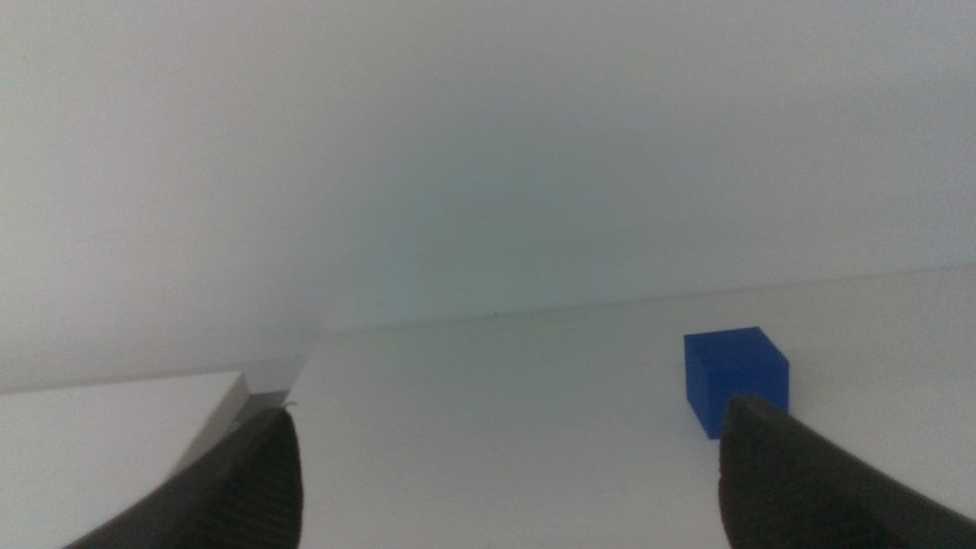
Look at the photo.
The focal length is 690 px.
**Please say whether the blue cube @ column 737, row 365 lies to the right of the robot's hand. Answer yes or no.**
Yes

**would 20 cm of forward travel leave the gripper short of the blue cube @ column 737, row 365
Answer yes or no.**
Yes

